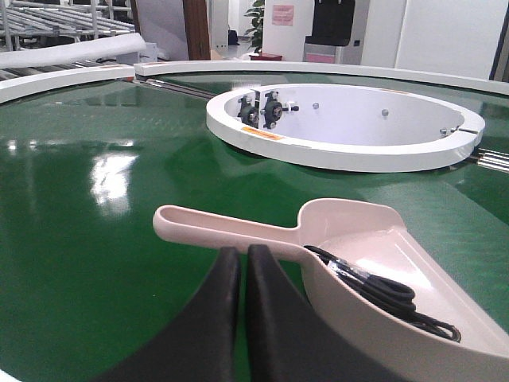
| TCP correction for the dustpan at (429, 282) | right by 0.18m, then down by 0.17m |
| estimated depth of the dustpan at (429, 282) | 0.38m |
